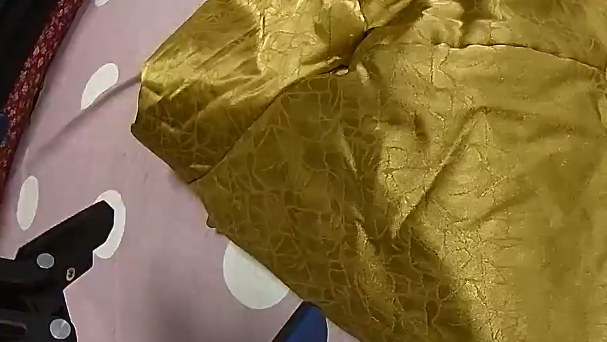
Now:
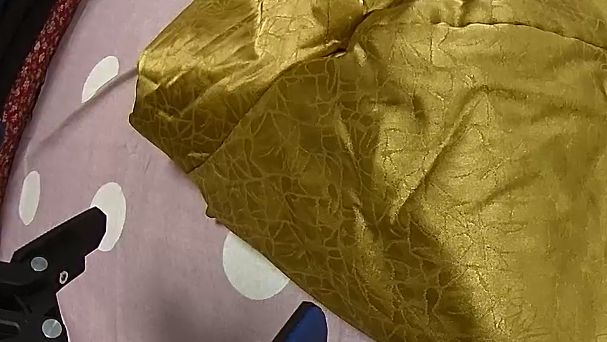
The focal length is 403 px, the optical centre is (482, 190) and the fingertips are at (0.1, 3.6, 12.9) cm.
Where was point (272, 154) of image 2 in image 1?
[275, 168]
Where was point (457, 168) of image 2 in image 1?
[456, 186]
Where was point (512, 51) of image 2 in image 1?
[510, 73]
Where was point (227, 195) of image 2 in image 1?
[228, 207]
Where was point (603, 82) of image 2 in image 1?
[597, 102]
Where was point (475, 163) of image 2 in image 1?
[473, 181]
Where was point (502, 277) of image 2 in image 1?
[499, 290]
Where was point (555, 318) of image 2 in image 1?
[549, 329]
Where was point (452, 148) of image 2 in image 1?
[451, 166]
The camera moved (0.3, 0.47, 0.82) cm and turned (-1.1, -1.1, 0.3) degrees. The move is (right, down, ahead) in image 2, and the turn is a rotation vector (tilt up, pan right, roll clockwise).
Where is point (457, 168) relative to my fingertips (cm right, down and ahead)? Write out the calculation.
Same point in image 1: (456, 186)
Lens distortion: small
Without the rotation = (456, 186) rotated by (1.1, 1.1, -0.3) degrees = (464, 178)
Disparity in y = 178 − 168 = 10 px
Pixels from centre = 178 − 190 = -12 px
Depth = (focal length × move down − pixels from centre × move ahead) / disparity = (403 × 0.47 − (-12) × 0.82) / 10 = (189.41 − (-9.84)) / 10 = 199.25 / 10 = 19.9 cm
Right of the camera = (x − centre x) × depth / focal length = (457 − 482) × 19.9 / 403 = -1.2 cm
Down from the camera = (y − centre y) × depth / focal length = (168 − 190) × 19.9 / 403 = -1.1 cm
From the fingertips = (right, down, depth) − fingertips = (-1.2, -1.1, 19.9) − (0.1, 3.6, 12.9) = (-1.3, -4.7, 7.0) cm
Between the fingers? no
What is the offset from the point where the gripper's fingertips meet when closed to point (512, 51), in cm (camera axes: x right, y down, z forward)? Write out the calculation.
Same point in image 1: (510, 73)
Lens distortion: too large to triangulate
Depth by eye ≈ 20.3 cm
Right of the camera ≈ 1.6 cm
Down from the camera ≈ -7.3 cm
From the fingertips = (right, down, depth) − fingertips = (1.6, -7.3, 20.3) − (0.1, 3.6, 12.9) = (1.5, -10.9, 7.4) cm
Between the fingers? no
